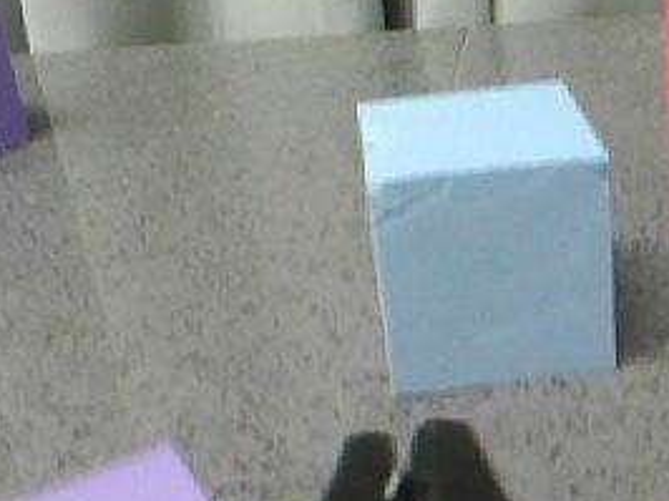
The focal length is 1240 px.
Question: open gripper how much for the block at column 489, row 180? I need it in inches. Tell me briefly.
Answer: Approximately 2.3 inches.

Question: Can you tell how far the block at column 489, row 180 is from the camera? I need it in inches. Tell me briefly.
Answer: Around 12.0 inches.

